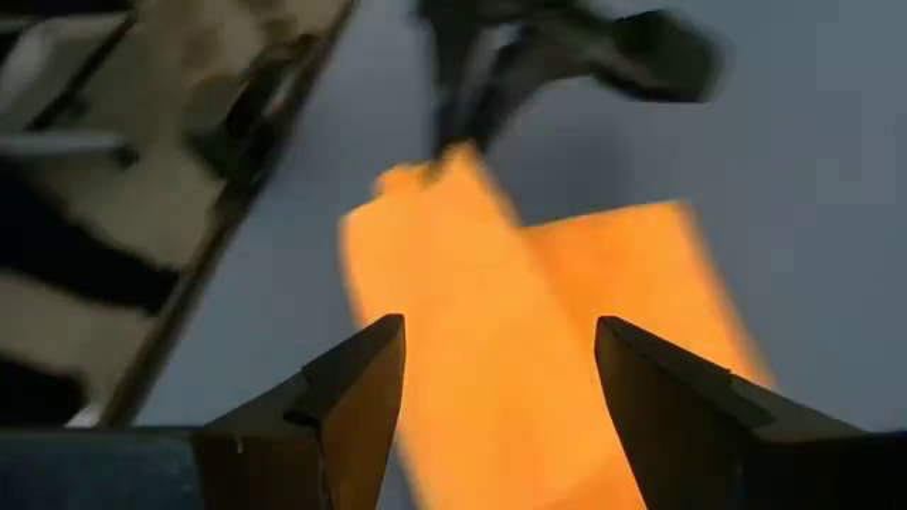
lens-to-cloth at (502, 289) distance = 20.9 cm
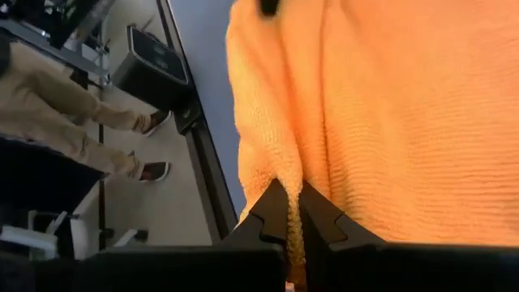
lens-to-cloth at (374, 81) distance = 12.1 cm
